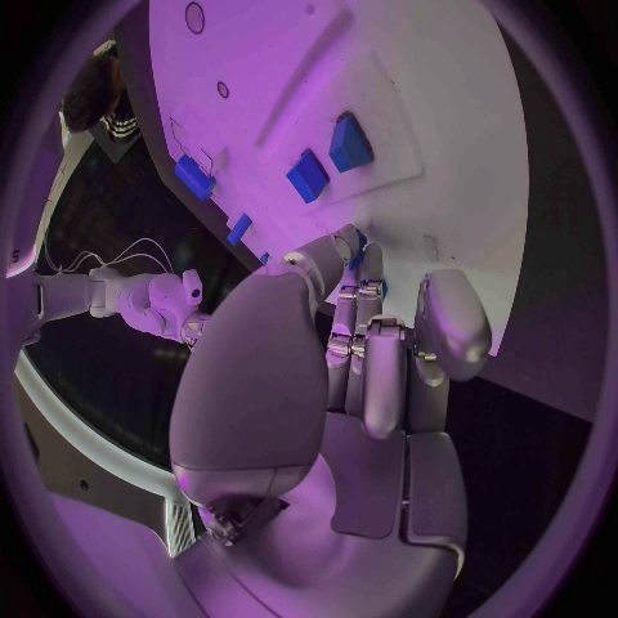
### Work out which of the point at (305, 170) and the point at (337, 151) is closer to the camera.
The point at (337, 151).

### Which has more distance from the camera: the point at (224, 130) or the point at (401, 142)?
The point at (224, 130).

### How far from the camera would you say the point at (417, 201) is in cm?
Roughly 8.4 cm.

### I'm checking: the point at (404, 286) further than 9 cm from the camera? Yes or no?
Yes.

